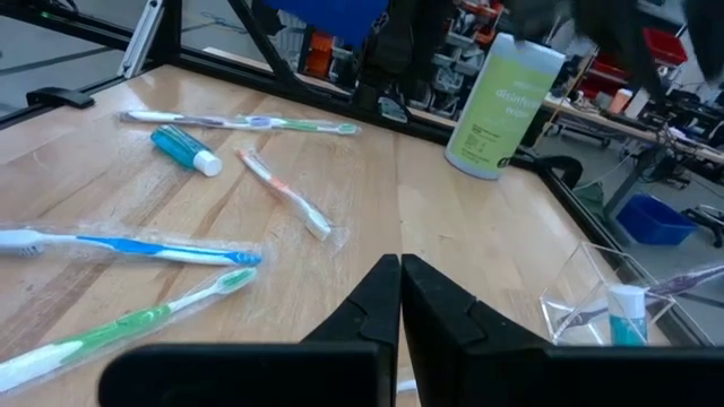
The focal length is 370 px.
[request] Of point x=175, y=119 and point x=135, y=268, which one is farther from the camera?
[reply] Point x=175, y=119, I'd say.
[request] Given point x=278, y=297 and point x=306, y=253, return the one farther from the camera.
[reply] Point x=306, y=253 is further away.
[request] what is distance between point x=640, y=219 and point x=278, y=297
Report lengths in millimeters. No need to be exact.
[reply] Roughly 3122mm.
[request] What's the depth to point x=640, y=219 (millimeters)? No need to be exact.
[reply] That's 2624mm.
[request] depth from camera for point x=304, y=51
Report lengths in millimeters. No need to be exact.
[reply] Estimated at 2363mm.
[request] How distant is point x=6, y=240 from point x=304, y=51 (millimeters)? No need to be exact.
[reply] ~2354mm
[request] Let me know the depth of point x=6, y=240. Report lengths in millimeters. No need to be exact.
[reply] Roughly 247mm.
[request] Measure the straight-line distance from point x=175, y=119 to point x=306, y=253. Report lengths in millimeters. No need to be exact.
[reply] ~273mm
